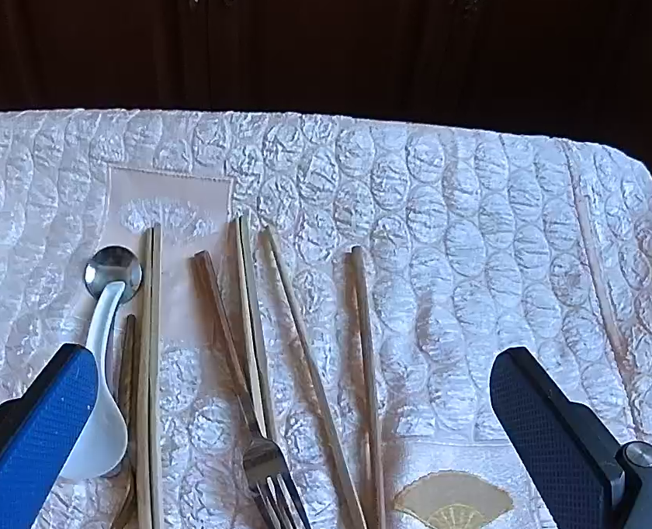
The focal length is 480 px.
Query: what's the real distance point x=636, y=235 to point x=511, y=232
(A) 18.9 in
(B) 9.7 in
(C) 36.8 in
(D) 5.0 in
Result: (D)
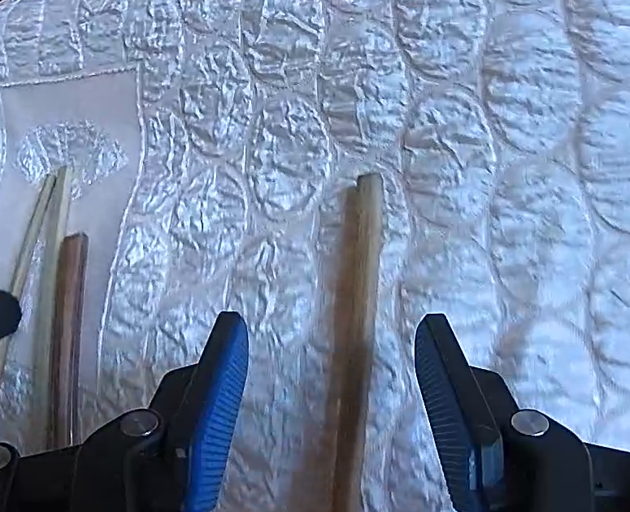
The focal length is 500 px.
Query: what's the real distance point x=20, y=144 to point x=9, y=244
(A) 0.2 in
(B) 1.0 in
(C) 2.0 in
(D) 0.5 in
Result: (C)
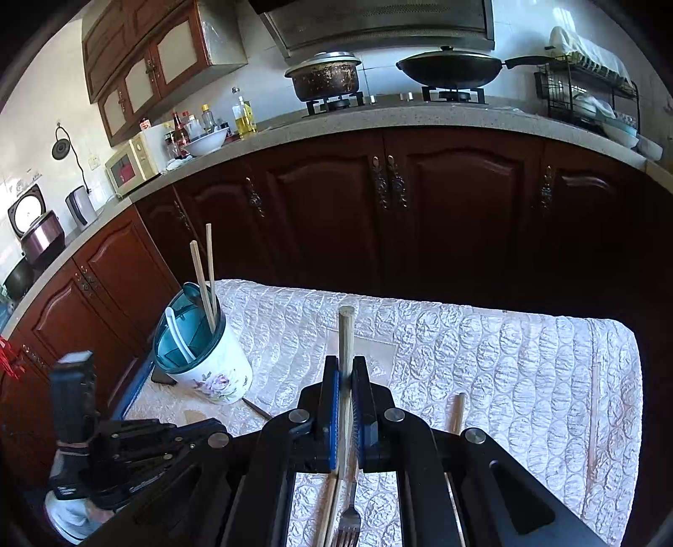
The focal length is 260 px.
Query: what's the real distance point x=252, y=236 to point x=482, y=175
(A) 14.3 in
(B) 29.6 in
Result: (B)
